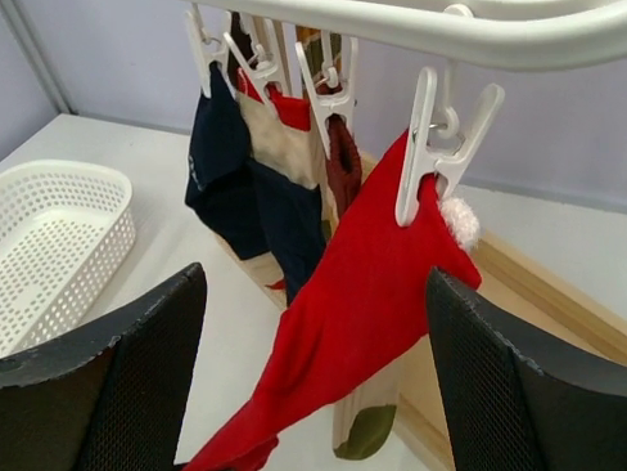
the basket @ 13,242 depth beyond the red sock @ 361,306 = 54.4 centimeters
depth margin the spot at 67,176 over the spot at 192,425 = 20.0 centimeters
distance from camera to the spot at 244,12 = 21.6 centimeters
the spot at 19,460 distance from lens = 6.1 centimeters
